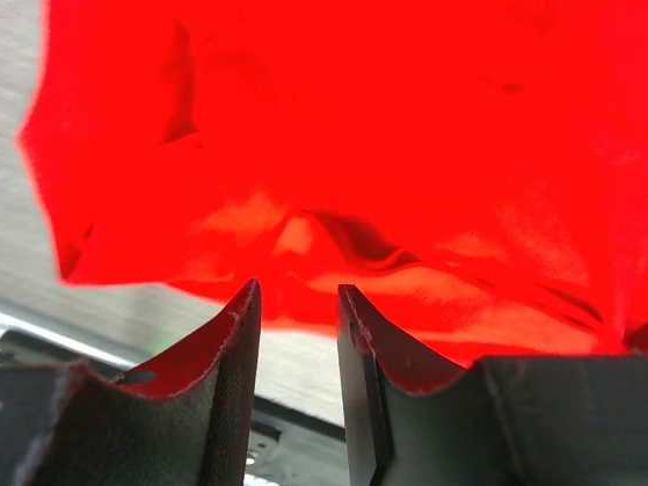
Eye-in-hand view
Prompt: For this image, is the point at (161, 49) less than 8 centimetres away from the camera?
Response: nope

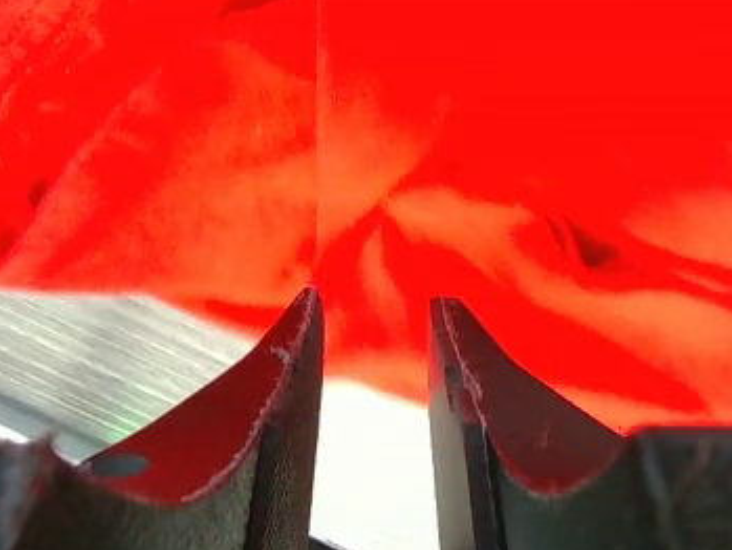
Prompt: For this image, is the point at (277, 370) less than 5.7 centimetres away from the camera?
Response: nope

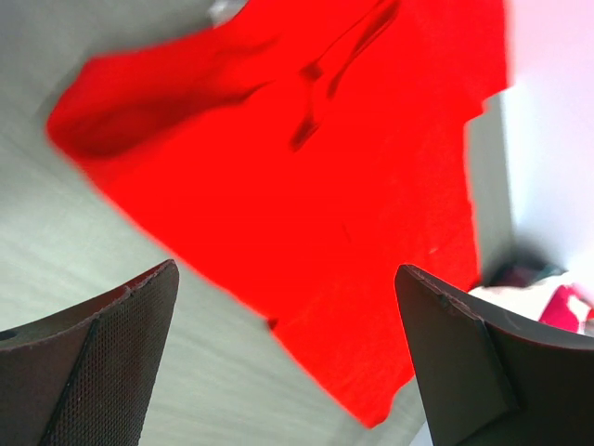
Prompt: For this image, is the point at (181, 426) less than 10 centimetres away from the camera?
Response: nope

